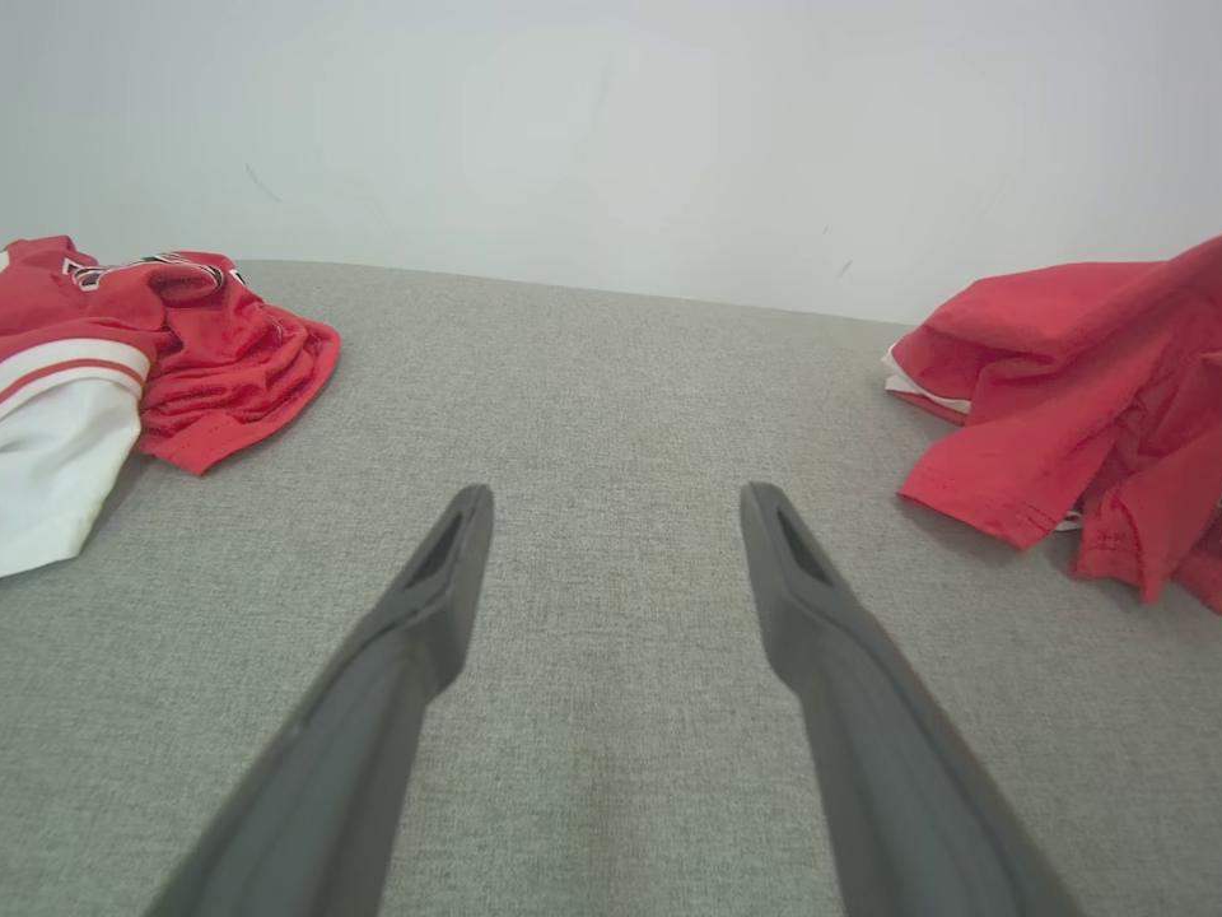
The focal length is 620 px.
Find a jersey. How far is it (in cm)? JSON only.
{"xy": [9, 369], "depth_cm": 23.0}
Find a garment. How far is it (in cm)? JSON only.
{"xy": [1169, 408], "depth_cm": 24.7}
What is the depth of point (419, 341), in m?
0.363
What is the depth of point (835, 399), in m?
0.357
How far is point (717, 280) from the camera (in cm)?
66.7
